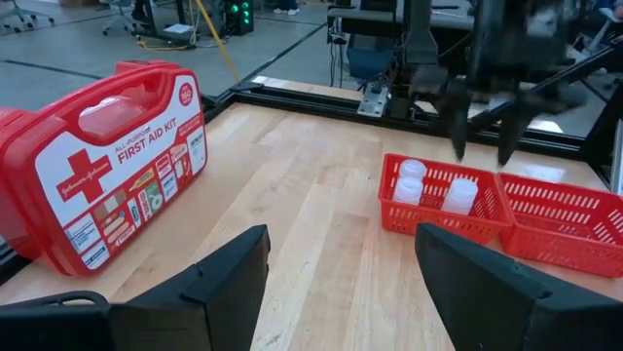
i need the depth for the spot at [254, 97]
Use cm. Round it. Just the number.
70
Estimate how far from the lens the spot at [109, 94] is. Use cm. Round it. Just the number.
31
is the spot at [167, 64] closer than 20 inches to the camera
yes
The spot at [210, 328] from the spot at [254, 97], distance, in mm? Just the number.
679
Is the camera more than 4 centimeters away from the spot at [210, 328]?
yes
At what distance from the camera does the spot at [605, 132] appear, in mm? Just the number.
546
